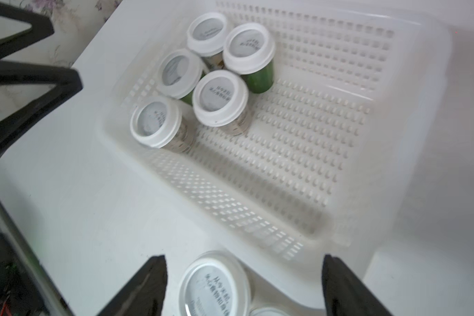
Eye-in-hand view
The side offset from the fingertips to the white perforated basket seen at (318, 128) works out to 10.6 cm to the right.
Depth-wise, along the approach, the white perforated basket seen at (318, 128) lies in front of the fingers by 22.7 cm.
